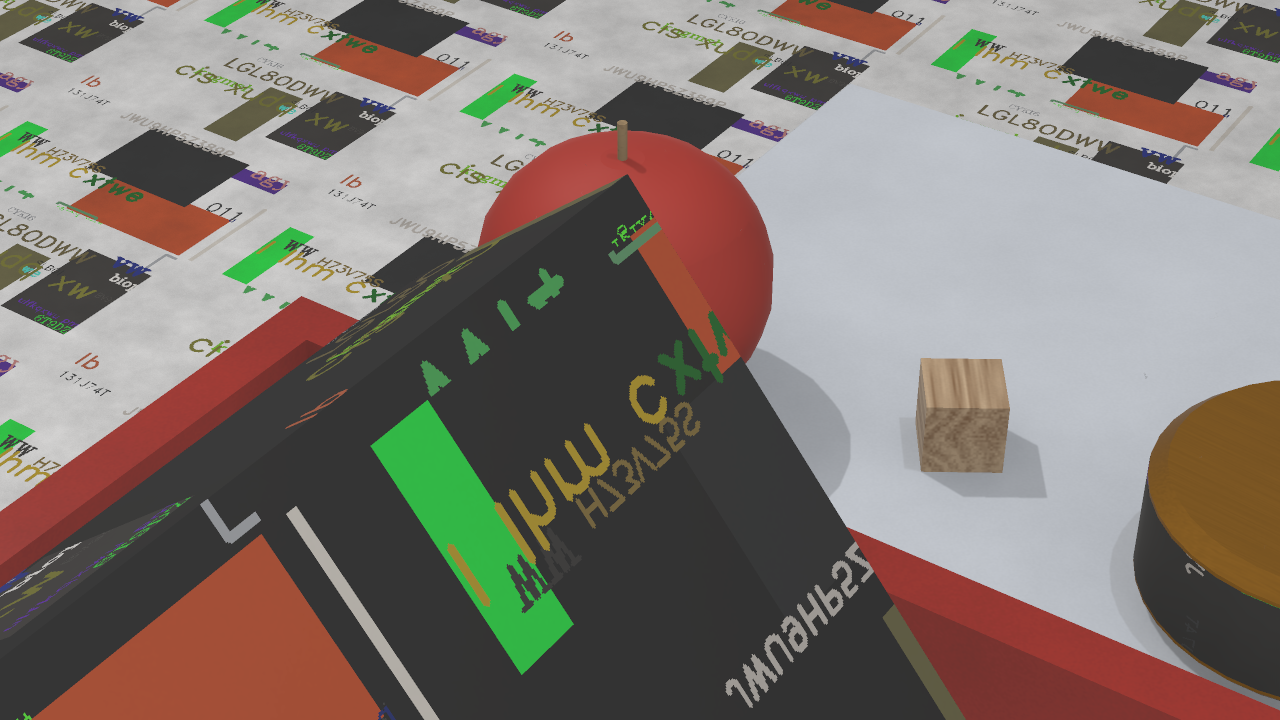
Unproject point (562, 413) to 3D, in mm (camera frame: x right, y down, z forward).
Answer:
(-10, 7, 301)

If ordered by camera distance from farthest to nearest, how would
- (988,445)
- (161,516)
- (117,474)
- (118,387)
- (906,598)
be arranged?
(118,387) → (988,445) → (117,474) → (906,598) → (161,516)

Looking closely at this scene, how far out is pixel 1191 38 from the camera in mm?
2224

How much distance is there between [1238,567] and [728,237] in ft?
0.478

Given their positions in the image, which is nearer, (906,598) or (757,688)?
(757,688)

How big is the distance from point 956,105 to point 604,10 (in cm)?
38.7

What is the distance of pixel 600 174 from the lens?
551mm

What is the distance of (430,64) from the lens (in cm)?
218.9

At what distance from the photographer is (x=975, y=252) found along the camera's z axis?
0.649 meters

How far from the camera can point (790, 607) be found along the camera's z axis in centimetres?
31.9

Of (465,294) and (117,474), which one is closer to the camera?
(465,294)

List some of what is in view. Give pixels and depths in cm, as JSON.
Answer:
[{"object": "block", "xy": [962, 415], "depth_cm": 55.8}]

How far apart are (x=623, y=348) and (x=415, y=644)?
56mm

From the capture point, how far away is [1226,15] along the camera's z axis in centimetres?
226.2

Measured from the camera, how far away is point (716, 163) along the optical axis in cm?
56.8

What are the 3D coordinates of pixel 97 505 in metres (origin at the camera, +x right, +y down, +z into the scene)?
(-0.108, 0.029, 0.449)

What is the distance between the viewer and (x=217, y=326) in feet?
6.034

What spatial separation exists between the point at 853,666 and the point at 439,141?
5.835 feet
